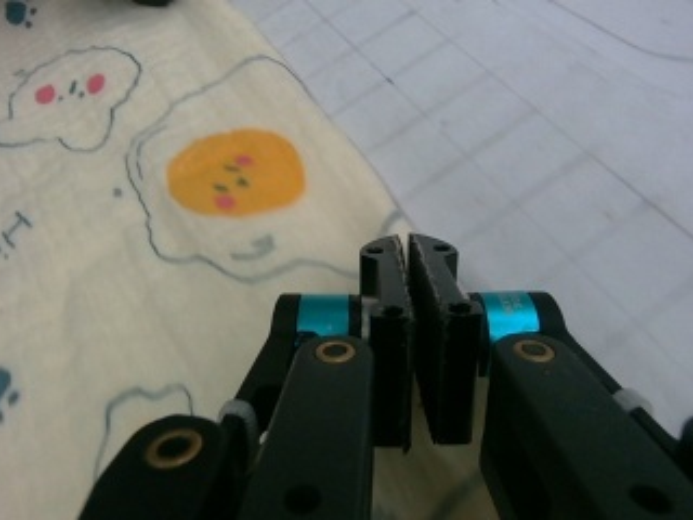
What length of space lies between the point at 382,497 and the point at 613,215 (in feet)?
0.274

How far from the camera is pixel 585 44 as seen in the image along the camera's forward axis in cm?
13.6

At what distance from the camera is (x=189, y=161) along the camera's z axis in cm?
15.0

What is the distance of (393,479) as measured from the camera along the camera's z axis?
0.285ft

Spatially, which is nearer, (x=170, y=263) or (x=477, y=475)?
(x=477, y=475)

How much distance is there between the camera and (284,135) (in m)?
0.146

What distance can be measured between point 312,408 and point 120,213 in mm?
117

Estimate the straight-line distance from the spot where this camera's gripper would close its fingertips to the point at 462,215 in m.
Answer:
0.028

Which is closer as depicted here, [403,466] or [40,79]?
[403,466]

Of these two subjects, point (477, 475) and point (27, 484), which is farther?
point (27, 484)

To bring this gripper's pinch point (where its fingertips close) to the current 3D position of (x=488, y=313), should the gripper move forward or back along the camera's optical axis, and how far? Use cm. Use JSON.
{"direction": "back", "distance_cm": 3.4}

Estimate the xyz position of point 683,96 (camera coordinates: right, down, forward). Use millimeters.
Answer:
(89, -43, 121)

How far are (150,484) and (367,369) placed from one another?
0.029 metres

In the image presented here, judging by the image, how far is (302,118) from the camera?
0.483 feet

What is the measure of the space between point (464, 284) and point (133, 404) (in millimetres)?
88

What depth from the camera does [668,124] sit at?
0.119 meters

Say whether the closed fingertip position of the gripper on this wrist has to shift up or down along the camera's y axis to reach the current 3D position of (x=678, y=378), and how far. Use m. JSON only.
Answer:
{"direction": "down", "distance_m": 0.018}

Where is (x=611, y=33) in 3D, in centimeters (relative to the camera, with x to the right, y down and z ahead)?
(7.8, -6.6, 13.5)

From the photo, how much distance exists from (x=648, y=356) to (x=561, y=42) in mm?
94

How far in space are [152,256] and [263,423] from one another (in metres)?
0.083

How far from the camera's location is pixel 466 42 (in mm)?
146

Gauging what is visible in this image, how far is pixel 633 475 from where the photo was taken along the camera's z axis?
0.156ft

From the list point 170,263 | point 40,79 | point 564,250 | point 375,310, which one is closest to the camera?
point 375,310

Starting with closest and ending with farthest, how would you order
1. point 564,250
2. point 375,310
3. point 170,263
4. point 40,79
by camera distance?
point 375,310 → point 564,250 → point 170,263 → point 40,79

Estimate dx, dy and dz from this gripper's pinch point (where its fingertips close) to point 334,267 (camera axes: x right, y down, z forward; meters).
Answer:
(-0.014, -0.004, 0.011)

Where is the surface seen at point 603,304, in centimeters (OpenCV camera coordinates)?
(5.7, 1.0, 10.4)

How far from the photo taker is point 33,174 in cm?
16.6
